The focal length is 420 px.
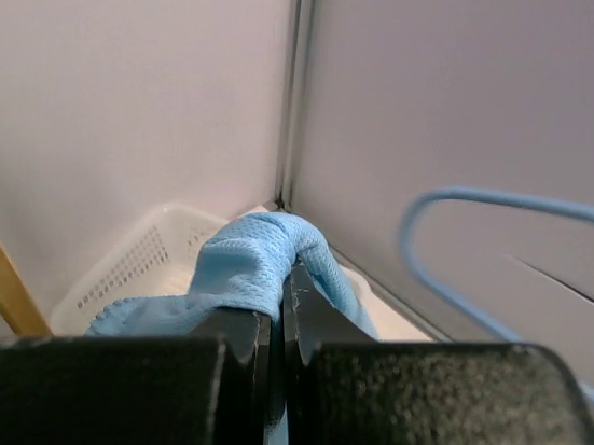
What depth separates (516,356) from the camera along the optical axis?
34 millimetres

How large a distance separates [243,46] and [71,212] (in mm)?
320

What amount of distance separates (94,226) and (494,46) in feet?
1.78

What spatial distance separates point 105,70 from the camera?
455mm

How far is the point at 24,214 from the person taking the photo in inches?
18.95

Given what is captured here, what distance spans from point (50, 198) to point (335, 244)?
1.636 ft

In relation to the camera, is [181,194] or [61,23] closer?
[61,23]

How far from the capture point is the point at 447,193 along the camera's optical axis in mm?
594

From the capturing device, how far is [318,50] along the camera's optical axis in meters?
0.63

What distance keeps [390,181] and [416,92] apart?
0.488 ft

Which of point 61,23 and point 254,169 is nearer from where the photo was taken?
point 61,23

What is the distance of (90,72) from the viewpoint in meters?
0.44

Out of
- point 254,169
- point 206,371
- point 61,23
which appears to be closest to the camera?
point 206,371

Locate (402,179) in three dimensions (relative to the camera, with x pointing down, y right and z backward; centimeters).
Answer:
(-6.7, 15.7, -63.8)

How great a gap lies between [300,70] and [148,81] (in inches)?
10.01

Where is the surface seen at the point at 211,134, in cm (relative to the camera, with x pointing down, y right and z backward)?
(-13.6, -13.1, -63.0)

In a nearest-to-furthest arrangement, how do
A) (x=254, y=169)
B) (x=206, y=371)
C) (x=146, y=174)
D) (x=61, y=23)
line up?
(x=206, y=371) < (x=61, y=23) < (x=146, y=174) < (x=254, y=169)

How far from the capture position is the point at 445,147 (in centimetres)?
56.4

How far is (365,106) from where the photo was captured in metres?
0.62

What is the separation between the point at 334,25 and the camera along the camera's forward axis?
1.945ft

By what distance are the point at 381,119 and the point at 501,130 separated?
171mm

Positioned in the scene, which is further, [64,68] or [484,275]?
[484,275]

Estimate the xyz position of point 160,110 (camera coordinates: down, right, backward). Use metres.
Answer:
(-0.148, -0.180, -0.538)
